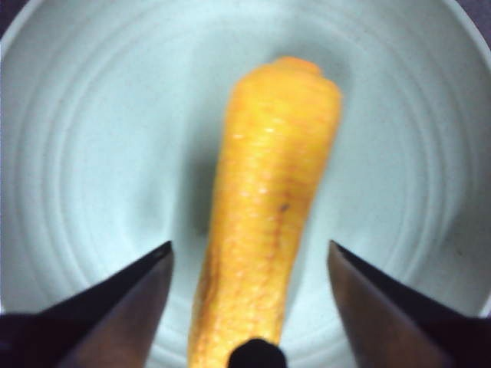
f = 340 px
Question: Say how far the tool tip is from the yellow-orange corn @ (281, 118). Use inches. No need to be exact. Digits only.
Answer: 2

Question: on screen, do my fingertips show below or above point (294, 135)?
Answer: below

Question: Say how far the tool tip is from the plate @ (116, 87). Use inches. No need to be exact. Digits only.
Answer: 3

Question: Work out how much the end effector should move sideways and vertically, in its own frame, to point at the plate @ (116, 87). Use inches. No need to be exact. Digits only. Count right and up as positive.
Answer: [-2, 2]

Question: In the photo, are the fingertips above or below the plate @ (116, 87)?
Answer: below

